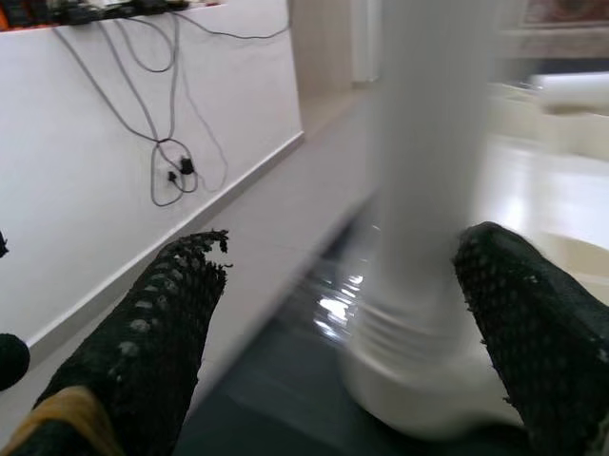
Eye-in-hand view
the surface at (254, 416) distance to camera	196 millimeters
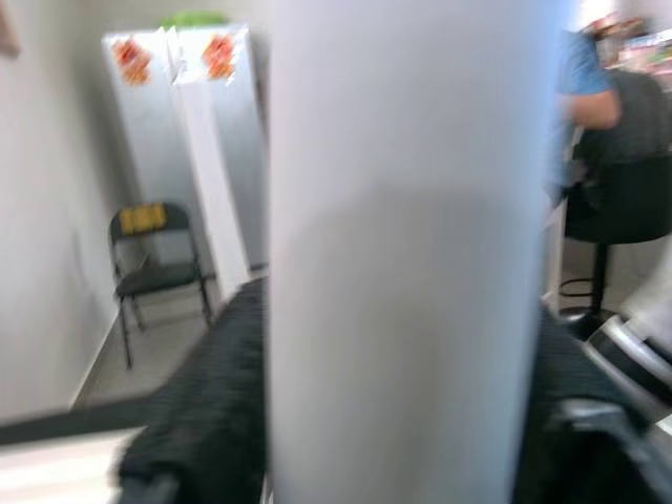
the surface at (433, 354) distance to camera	60 millimeters
